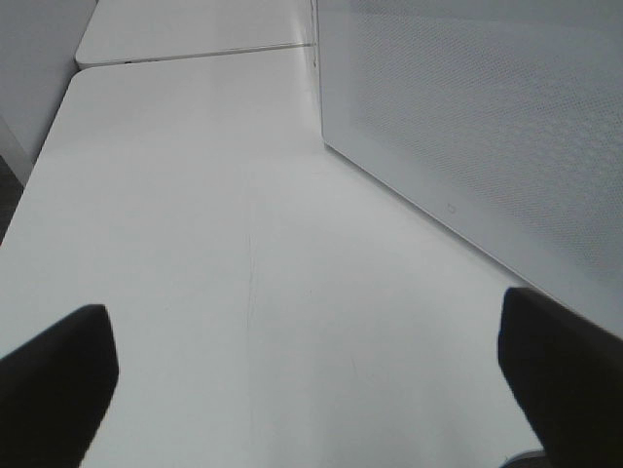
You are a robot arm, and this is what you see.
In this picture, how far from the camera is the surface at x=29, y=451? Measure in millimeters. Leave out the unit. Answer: 86
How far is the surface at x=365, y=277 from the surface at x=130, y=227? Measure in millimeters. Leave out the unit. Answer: 248
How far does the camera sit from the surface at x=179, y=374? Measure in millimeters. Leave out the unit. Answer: 387
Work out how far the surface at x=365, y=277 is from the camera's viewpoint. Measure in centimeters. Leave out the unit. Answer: 43.8
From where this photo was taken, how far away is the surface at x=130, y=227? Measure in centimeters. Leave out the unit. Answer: 50.0
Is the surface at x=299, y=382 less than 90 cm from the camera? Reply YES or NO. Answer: YES
